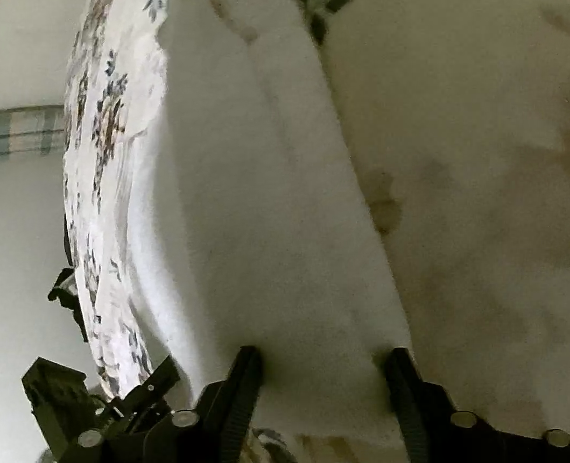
(1) how much behind pixel [549, 223] is pixel [286, 25]
1: 4.6 cm
2: 10.8 cm
3: 7.0 cm
Solution: 3
(2) What depth does the camera see pixel [208, 35] at?
1: 16.8 cm
2: 36.2 cm
3: 78.1 cm
4: 168.4 cm
Solution: 1
(3) what is distance of pixel [431, 91] to the camera
1: 4.1 cm
2: 8.8 cm
Solution: 2
(4) How much farther away does pixel [337, 200] sit than pixel [450, 31]?
1: 4.4 cm
2: 8.9 cm
Solution: 1
(5) Report the depth value at pixel [323, 226].
1: 25.5 cm
2: 12.6 cm
Solution: 2
(6) Give me the direct distance from pixel [286, 25] to pixel [450, 31].
1: 1.8 cm
2: 0.8 cm
3: 8.3 cm
4: 3.8 cm
Solution: 3
(7) How far apart are pixel [431, 91] and pixel [323, 226] in real space, point to point?
1: 6.4 cm
2: 9.5 cm
3: 4.3 cm
4: 2.9 cm
Solution: 1
